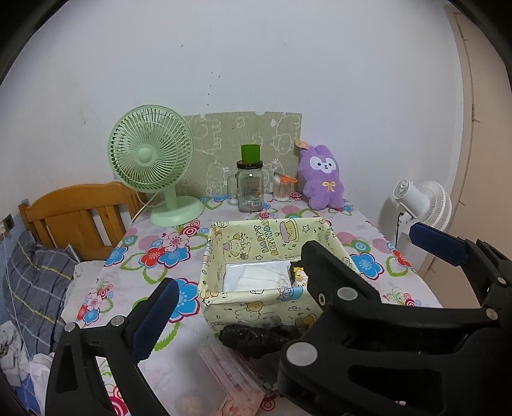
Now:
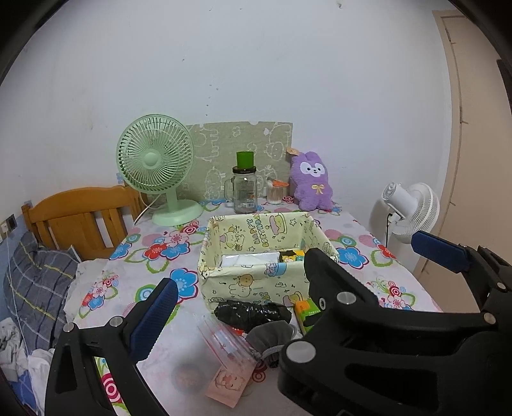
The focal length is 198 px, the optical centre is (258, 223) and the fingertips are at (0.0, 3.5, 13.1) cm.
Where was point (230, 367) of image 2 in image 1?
[237, 398]
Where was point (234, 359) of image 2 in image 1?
[241, 390]
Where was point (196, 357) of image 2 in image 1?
[200, 385]
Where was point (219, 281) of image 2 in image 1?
[223, 307]
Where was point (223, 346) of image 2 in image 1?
[229, 375]
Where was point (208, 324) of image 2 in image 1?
[211, 349]
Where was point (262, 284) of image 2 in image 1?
[273, 309]
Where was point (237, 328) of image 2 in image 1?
[244, 354]
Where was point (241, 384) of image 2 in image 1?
[250, 414]
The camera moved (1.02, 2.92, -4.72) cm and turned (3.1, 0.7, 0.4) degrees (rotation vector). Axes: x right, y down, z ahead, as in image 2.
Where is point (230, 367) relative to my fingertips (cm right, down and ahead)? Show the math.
Same point in image 1: (237, 398)
Lens distortion: too large to triangulate
Estimated depth ≈ 18.9 cm
Right of the camera ≈ -3.3 cm
Down from the camera ≈ 17.2 cm
Offset = (right, down, depth) - fingertips = (-3.3, 17.2, 18.9) - (0.0, 3.5, 13.1) = (-3.3, 13.7, 5.8) cm
Is that point where the fingertips would close? no
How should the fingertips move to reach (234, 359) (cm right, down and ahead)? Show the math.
Same point in image 1: (241, 390)
Lens distortion: too large to triangulate
Estimated depth ≈ 19.7 cm
Right of the camera ≈ -2.9 cm
Down from the camera ≈ 16.4 cm
Offset = (right, down, depth) - fingertips = (-2.9, 16.4, 19.7) - (0.0, 3.5, 13.1) = (-2.9, 12.9, 6.6) cm
Is that point where the fingertips would close? no
